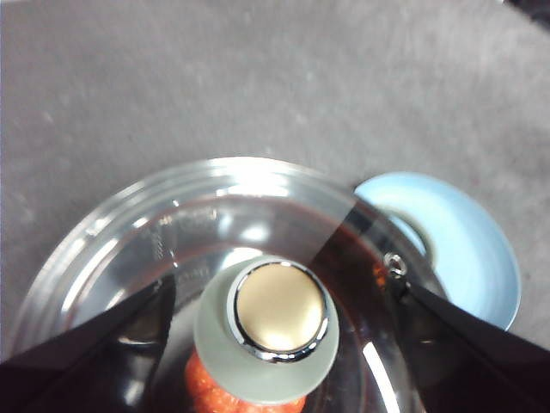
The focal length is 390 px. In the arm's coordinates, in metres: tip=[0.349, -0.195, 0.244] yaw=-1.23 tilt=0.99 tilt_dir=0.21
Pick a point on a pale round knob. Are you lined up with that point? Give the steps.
Pale round knob: pixel (279, 300)
Going straight down, the gripper lands at: (264, 324)
Error right in the image ≈ 0.007 m
Error up in the image ≈ 0.010 m
Image right, in the arm's axes = (cos(yaw), sin(yaw)) = (cos(-1.23), sin(-1.23)) = (0.334, -0.942)
Image up, in the arm's axes = (-sin(yaw), cos(yaw)) = (0.942, 0.334)
Move = error right × image right + error up × image up = 0.007 × (0.334, -0.942) + 0.010 × (0.942, 0.334) = (0.012, -0.003) m
Goal = tip + move = (0.349, -0.195) + (0.012, -0.003) = (0.361, -0.198) m
Length of the move = √(0.012² + (-0.003)²) = 0.012 m
Lined up (within 0.02 m)? 0.012 < 0.02, so yes
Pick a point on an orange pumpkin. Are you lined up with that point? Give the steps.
Orange pumpkin: pixel (210, 399)
Going straight down, the gripper lands at: (264, 324)
Error right in the image ≈ -0.017 m
Error up in the image ≈ -0.013 m
Image right, in the arm's axes = (cos(yaw), sin(yaw)) = (cos(-1.23), sin(-1.23)) = (0.334, -0.942)
Image up, in the arm's axes = (-sin(yaw), cos(yaw)) = (0.942, 0.334)
Move = error right × image right + error up × image up = -0.017 × (0.334, -0.942) + (-0.013) × (0.942, 0.334) = (-0.018, 0.012) m
Goal = tip + move = (0.349, -0.195) + (-0.018, 0.012) = (0.331, -0.183) m
Length of the move = √((-0.018)² + 0.012²) = 0.022 m
Lined up (within 0.02 m)? 0.022 ≥ 0.02, so no
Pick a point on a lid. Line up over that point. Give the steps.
Lid: pixel (220, 223)
Going straight down, the gripper lands at: (264, 324)
Error right in the image ≈ -0.023 m
Error up in the image ≈ 0.100 m
Image right, in the arm's axes = (cos(yaw), sin(yaw)) = (cos(-1.23), sin(-1.23)) = (0.334, -0.942)
Image up, in the arm's axes = (-sin(yaw), cos(yaw)) = (0.942, 0.334)
Move = error right × image right + error up × image up = -0.023 × (0.334, -0.942) + 0.100 × (0.942, 0.334) = (0.087, 0.055) m
Goal = tip + move = (0.349, -0.195) + (0.087, 0.055) = (0.436, -0.140) m
Length of the move = √(0.087² + 0.055²) = 0.103 m
Lined up before moving (within 0.02 m)? 0.103 ≥ 0.02, so no
